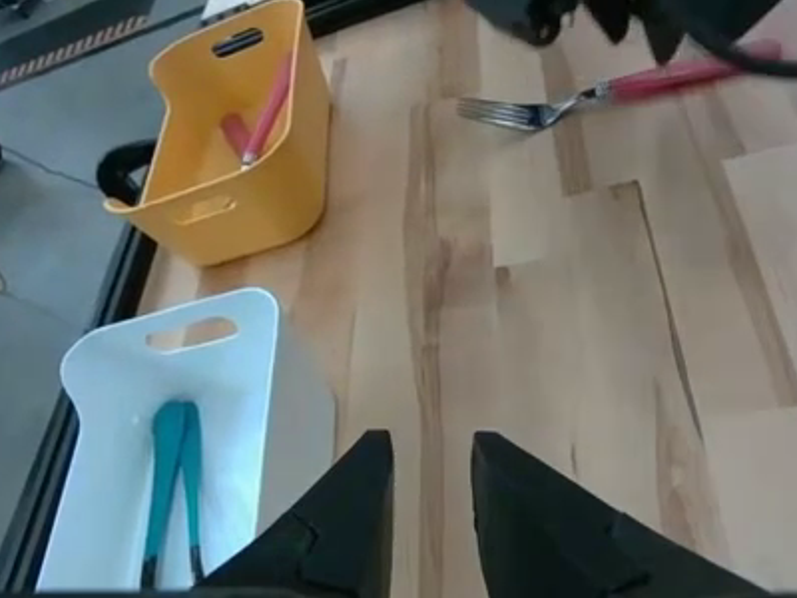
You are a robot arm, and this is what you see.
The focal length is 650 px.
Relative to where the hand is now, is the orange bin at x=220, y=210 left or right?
left

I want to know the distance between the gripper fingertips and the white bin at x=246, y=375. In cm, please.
28.4

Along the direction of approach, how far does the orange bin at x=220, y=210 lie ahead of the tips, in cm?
32.6

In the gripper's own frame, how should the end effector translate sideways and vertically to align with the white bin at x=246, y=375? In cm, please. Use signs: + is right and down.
[-8.7, 9.2]

